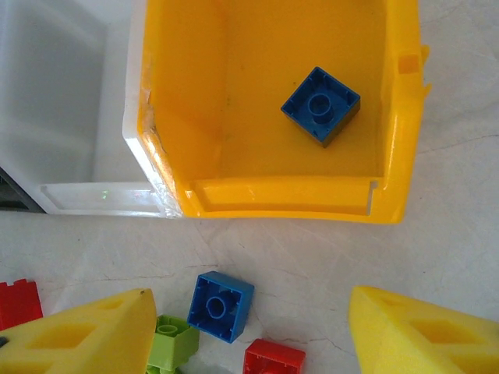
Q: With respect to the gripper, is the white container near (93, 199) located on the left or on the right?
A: left
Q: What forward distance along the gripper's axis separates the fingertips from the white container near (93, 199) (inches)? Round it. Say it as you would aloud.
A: four inches
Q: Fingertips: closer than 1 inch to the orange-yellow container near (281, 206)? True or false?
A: false
